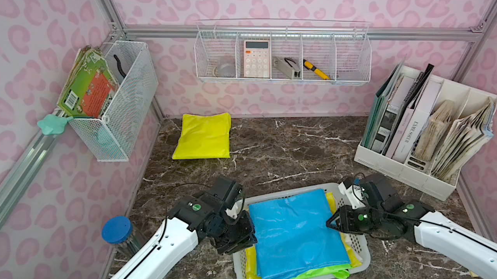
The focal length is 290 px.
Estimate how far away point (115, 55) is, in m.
0.89
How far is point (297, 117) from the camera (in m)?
1.24
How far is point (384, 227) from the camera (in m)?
0.64
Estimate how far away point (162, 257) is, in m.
0.47
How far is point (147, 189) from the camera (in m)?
1.02
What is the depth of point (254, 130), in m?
1.20
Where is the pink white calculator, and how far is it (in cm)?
(256, 51), 96.6 cm
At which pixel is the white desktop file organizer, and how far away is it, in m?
(421, 126), 0.907 m
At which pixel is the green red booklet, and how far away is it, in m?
(91, 83), 0.748 m
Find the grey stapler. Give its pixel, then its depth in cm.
(291, 69), 90.8 cm
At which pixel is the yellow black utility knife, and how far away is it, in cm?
(308, 64), 101.4 cm
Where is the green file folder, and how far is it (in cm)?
(381, 99), 85.7 cm
